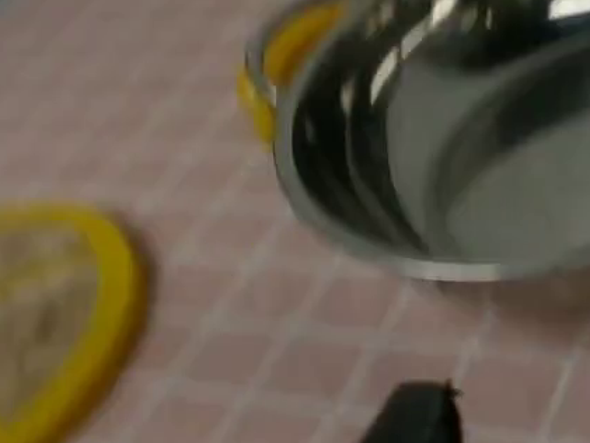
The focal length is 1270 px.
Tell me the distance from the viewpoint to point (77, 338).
600 mm
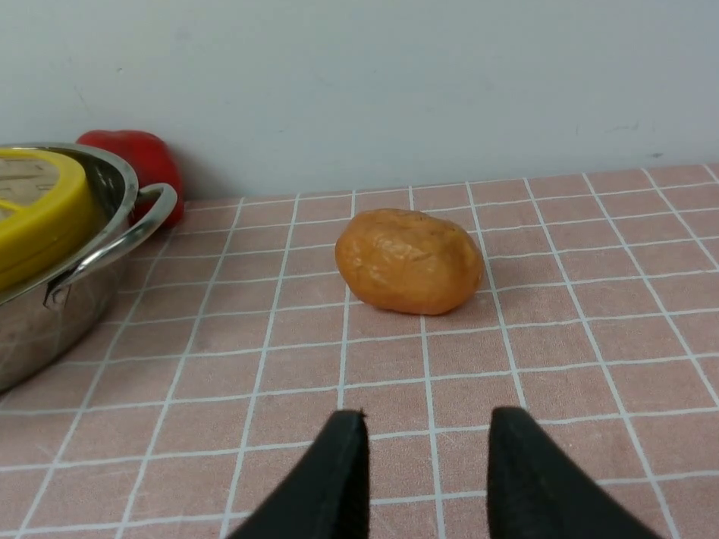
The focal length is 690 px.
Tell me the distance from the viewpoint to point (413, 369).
384 mm
